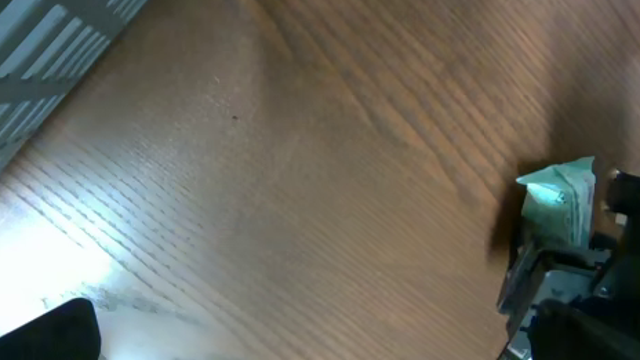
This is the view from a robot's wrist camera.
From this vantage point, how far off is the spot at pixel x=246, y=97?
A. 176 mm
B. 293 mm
B
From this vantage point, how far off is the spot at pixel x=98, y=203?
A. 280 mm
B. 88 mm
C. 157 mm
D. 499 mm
A
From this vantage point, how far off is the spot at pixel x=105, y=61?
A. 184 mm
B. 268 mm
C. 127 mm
B
